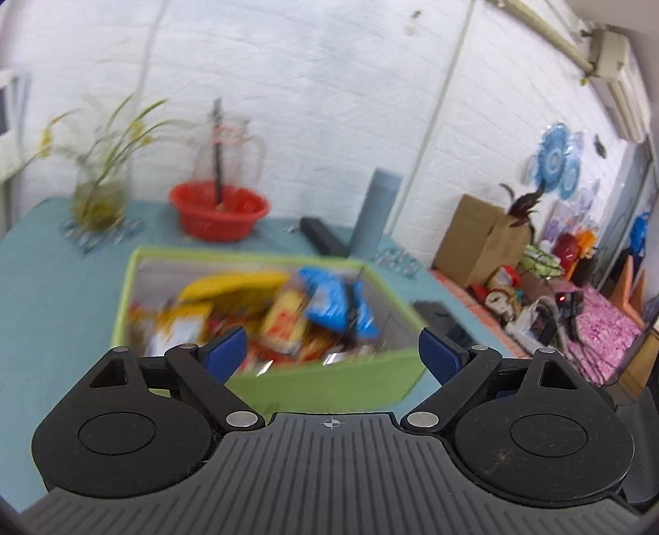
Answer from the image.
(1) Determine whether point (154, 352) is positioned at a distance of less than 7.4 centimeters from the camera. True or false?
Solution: false
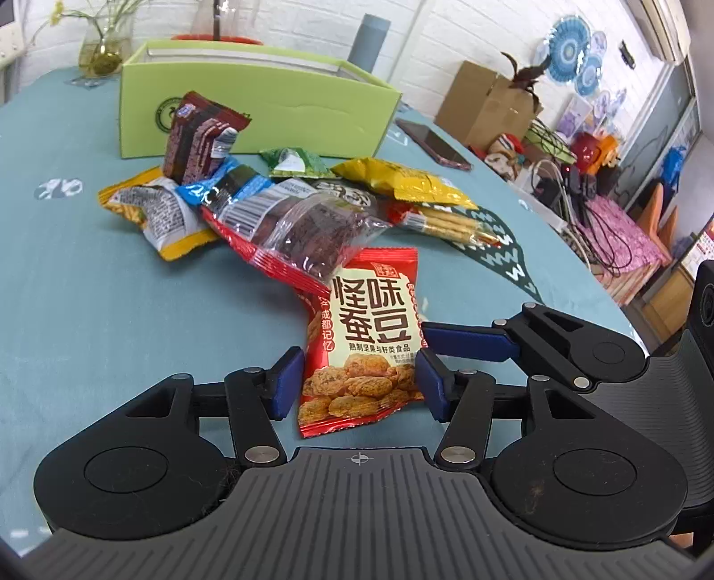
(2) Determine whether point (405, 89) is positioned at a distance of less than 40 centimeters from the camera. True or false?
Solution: false
